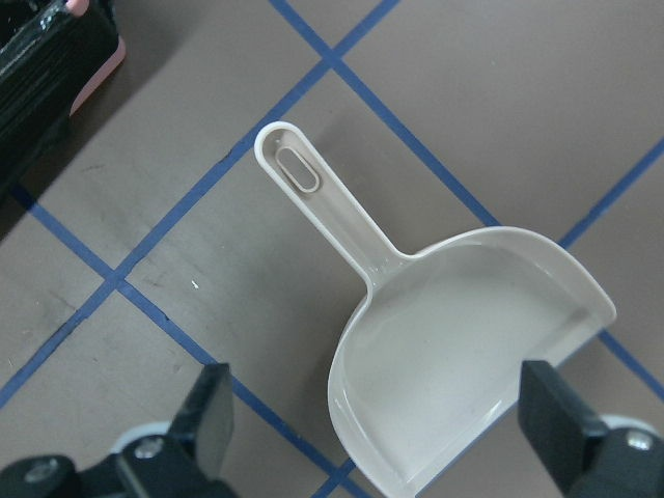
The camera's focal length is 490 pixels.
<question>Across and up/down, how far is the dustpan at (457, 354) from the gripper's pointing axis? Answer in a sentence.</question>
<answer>It's 7.8 centimeters right and 9.4 centimeters down.</answer>
